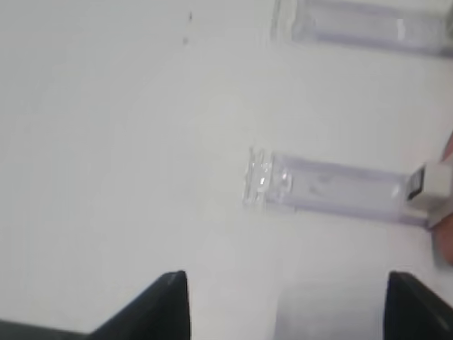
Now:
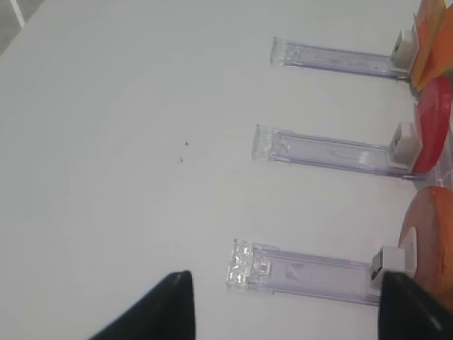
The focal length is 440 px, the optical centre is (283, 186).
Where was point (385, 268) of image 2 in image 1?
[425, 192]
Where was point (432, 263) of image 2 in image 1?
out of view
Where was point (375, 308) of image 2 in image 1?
[412, 227]
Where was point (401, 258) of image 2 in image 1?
[446, 179]
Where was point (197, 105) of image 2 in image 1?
out of view
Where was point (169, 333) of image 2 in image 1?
on the gripper
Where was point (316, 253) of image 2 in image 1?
[345, 163]
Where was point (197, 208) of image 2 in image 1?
[206, 108]
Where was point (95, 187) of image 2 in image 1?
[86, 83]
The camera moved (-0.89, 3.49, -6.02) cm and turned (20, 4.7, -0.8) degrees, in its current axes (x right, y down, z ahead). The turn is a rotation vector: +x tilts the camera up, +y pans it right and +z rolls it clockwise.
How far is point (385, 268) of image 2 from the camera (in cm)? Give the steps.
Match in image 1: (425, 192)
Lens distortion: small
Corrected for the turn = (425, 192) rotated by (-20, -4.7, 0.8) degrees = (393, 353)
Disparity in y = 353 - 268 = 85 px
Pixels from centre = 353 - 186 = 167 px
Depth = (focal length × move down - pixels from centre × move ahead) / disparity = (440 × 3.49 - 167 × (-6.02)) / 85 = (1535.6 - (-1005.34)) / 85 = 2540.94 / 85 = 29.9 cm
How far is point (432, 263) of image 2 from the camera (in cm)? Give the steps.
Match in image 1: out of view, so can't triangulate
Depth ≈ 26.0 cm
